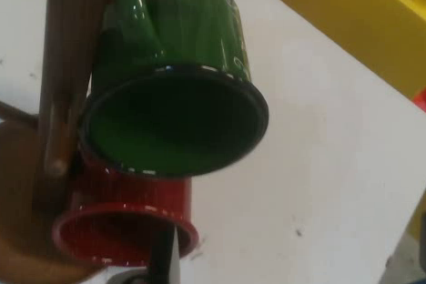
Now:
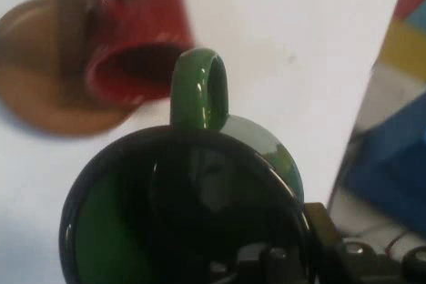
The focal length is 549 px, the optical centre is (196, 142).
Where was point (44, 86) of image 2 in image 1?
[8, 219]
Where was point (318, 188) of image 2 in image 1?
out of view
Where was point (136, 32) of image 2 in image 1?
[118, 199]
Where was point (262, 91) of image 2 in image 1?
[256, 267]
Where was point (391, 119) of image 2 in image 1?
out of view
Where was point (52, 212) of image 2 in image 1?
out of view
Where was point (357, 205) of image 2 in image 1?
out of view
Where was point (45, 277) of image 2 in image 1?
out of view
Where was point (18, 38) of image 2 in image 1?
out of view
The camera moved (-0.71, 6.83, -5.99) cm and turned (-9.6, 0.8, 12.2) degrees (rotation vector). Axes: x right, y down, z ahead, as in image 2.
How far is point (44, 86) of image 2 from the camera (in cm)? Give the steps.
Match in image 1: (8, 219)
Lens distortion: small
Without the rotation = (8, 219) rotated by (9.6, -0.8, -12.2) degrees = (13, 166)
Parallax in y = 166 - 86 = 80 px
Pixels from centre = 166 - 142 = 24 px
Depth = (focal length * move down - pixels from centre * move ahead) / parallax = (549 * 6.83 - 24 * (-5.99)) / 80 = (3749.67 - (-143.76)) / 80 = 3893.43 / 80 = 48.7 cm
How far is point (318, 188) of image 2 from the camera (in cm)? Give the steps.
Match in image 1: out of view, so can't triangulate
Estimated depth: about 53.7 cm
